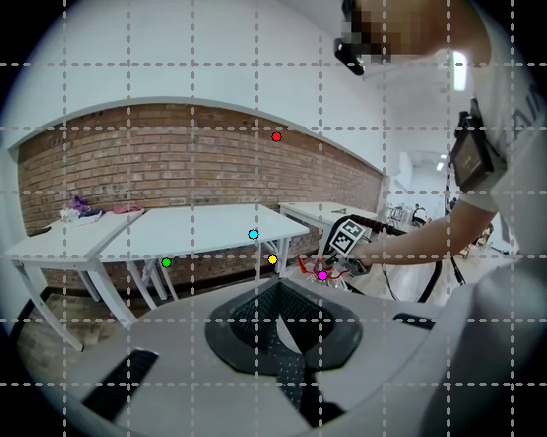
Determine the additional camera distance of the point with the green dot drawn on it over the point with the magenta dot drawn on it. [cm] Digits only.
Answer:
35.6
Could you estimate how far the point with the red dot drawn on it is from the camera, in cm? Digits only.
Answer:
95.6
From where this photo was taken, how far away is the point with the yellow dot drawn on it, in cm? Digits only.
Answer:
130.0
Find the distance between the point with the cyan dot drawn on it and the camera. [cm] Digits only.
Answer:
47.9
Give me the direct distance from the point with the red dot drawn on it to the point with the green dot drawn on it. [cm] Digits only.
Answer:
131.7
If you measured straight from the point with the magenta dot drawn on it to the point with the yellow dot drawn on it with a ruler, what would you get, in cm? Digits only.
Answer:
93.7
